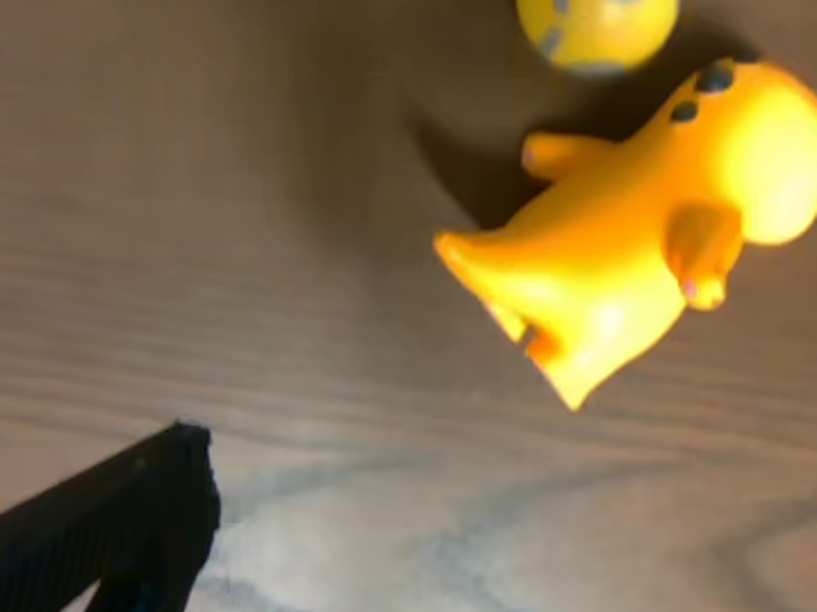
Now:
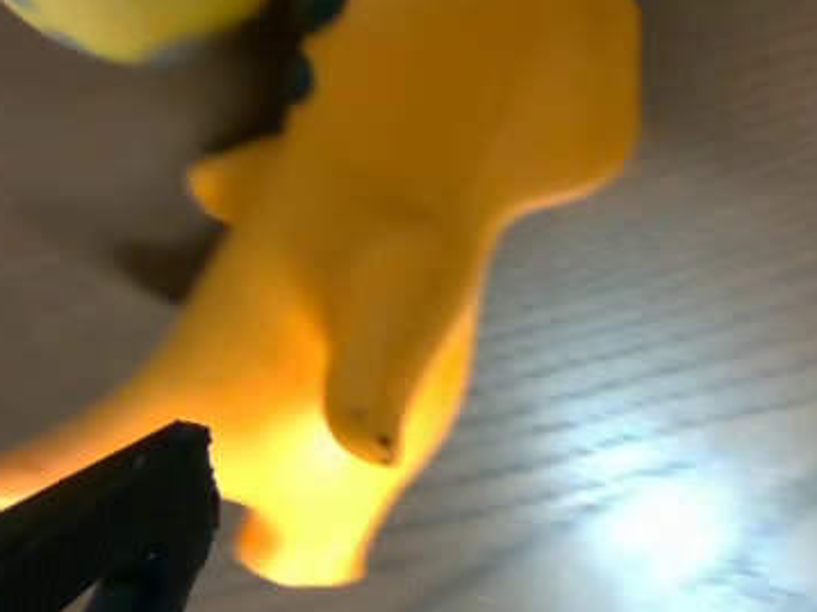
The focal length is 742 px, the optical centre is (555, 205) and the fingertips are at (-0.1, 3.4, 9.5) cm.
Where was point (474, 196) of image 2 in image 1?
[753, 213]
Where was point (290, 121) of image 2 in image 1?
[665, 130]
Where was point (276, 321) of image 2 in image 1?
[639, 226]
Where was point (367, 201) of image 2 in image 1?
[709, 187]
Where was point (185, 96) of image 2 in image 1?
[544, 95]
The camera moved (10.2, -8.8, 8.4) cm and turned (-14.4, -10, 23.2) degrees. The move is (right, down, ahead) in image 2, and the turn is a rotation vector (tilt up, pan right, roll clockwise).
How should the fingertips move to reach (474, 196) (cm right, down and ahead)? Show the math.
Same point in image 1: (753, 213)
Lens distortion: small
Without the rotation = (753, 213) rotated by (14.4, 10, -23.2) degrees = (855, -95)
Disparity in x = 855 - 474 = 381 px
Pixels from centre = 855 - 555 = 300 px
Depth = (focal length * move right - pixels from centre * move ahead) / disparity = (742 * 10.2 - 300 * 8.4) / 381 = (7568.4 - 2520) / 381 = 5048.4 / 381 = 13.3 cm
Right of the camera = (x - centre x) * depth / focal length = (474 - 555) * 13.3 / 742 = -1.5 cm
Down from the camera = (y - centre y) * depth / focal length = (196 - 205) * 13.3 / 742 = -0.2 cm
Offset = (right, down, depth) - fingertips = (-1.5, -0.2, 13.3) - (-0.1, 3.4, 9.5) = (-1.4, -3.6, 3.8) cm
Would the fingertips close on that exact spot? no
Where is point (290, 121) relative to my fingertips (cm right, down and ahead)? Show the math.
Same point in image 1: (665, 130)
Lens distortion: small
Without the rotation = (665, 130) rotated by (14.4, 10, -23.2) degrees = (728, -140)
Disparity in x = 728 - 290 = 438 px
Pixels from centre = 728 - 555 = 173 px
Depth = (focal length * move right - pixels from centre * move ahead) / disparity = (742 * 10.2 - 173 * 8.4) / 438 = (7568.4 - 1453.2) / 438 = 6115.2 / 438 = 14.0 cm
Right of the camera = (x - centre x) * depth / focal length = (290 - 555) * 14.0 / 742 = -5.0 cm
Down from the camera = (y - centre y) * depth / focal length = (121 - 205) * 14.0 / 742 = -1.6 cm
Offset = (right, down, depth) - fingertips = (-5.0, -1.6, 14.0) - (-0.1, 3.4, 9.5) = (-4.9, -5.0, 4.5) cm
Would the fingertips close on that exact spot? no
